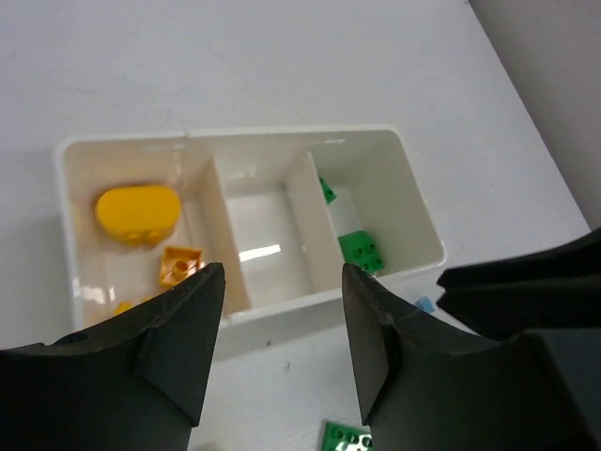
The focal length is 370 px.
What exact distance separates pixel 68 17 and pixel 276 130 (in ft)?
0.85

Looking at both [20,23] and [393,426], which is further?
[20,23]

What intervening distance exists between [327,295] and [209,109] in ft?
0.81

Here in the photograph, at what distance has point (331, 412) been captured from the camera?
33.1cm

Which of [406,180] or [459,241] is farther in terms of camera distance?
[459,241]

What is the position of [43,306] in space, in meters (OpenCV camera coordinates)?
(-0.196, 0.057, 0.275)

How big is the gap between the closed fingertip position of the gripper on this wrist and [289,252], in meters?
0.21

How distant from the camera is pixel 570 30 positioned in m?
0.59

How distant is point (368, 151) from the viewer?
1.221ft

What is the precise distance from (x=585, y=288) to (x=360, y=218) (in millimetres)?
250

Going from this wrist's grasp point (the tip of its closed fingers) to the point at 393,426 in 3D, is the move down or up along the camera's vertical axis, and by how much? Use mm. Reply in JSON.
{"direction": "down", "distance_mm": 25}

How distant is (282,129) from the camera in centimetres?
29.8

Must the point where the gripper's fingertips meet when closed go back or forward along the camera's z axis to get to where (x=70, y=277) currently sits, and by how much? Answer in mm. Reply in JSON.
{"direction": "forward", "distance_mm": 59}

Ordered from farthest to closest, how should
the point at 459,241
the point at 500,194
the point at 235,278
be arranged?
the point at 500,194 > the point at 459,241 > the point at 235,278

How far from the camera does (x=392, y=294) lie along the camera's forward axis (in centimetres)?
10.8

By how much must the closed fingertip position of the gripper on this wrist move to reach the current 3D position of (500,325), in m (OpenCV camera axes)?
(0.112, 0.034, 0.045)

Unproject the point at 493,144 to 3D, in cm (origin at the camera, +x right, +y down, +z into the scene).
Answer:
(29.5, -13.4, 56.3)

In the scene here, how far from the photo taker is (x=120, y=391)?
0.211ft

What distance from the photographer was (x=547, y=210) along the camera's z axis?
55.9 cm

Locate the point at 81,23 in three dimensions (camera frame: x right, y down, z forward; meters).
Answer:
(-0.224, -0.210, 0.367)

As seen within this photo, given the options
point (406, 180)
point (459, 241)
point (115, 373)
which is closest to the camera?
point (115, 373)

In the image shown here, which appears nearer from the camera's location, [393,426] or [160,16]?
[393,426]

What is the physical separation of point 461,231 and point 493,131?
0.698 ft

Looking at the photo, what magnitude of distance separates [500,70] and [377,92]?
0.991 feet

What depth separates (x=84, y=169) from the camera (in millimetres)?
258

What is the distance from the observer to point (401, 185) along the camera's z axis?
35.2 centimetres

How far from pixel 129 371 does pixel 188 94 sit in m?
0.37
